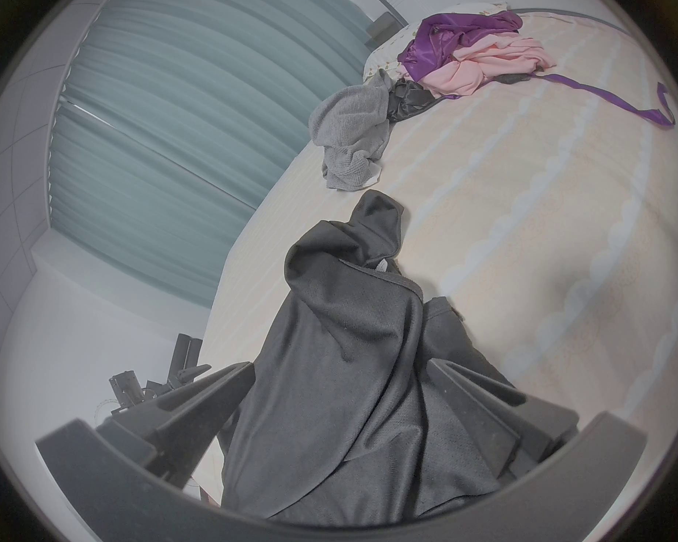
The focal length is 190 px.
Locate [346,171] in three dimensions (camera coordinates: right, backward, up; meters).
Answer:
(0.012, -0.268, 0.150)

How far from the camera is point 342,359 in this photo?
176mm

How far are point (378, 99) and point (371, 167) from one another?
168 mm

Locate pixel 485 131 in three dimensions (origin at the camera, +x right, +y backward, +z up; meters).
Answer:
(0.172, -0.157, 0.163)

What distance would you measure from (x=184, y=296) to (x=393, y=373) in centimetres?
275.7

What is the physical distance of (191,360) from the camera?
172.8 cm

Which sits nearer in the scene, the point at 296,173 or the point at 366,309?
the point at 366,309

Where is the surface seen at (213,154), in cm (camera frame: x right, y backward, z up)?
(-93.7, -111.4, 87.0)

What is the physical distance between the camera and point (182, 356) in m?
1.69

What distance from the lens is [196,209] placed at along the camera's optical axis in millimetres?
1361

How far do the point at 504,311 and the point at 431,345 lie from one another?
5.6 cm

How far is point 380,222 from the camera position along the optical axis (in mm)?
207

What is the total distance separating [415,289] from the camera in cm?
12.8

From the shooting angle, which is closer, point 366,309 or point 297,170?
point 366,309

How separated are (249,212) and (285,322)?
1.55 metres

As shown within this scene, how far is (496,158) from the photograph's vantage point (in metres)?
0.14

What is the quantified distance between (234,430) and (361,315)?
0.34 meters

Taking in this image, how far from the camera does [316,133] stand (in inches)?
12.53

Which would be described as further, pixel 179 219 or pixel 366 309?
pixel 179 219

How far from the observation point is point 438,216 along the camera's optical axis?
17.0 centimetres

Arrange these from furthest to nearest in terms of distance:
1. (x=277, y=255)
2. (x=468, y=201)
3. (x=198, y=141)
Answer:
(x=198, y=141) > (x=277, y=255) > (x=468, y=201)

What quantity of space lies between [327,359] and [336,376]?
0.02 meters

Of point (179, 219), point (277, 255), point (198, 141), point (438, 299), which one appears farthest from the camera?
point (179, 219)
